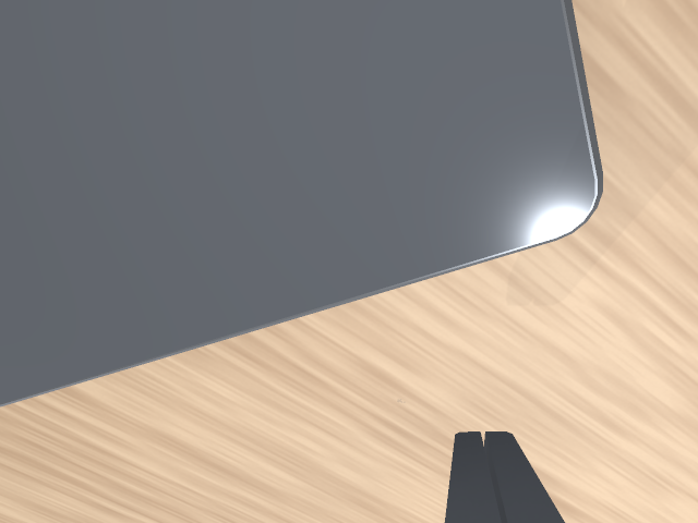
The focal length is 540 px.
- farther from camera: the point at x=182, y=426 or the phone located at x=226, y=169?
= point at x=182, y=426
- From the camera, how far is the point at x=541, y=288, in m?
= 0.115
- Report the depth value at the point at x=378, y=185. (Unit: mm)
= 98
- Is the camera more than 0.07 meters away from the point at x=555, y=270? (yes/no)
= Yes.
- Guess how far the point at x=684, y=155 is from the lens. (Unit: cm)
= 9.8
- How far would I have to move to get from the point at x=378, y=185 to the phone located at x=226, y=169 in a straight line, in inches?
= 1.1
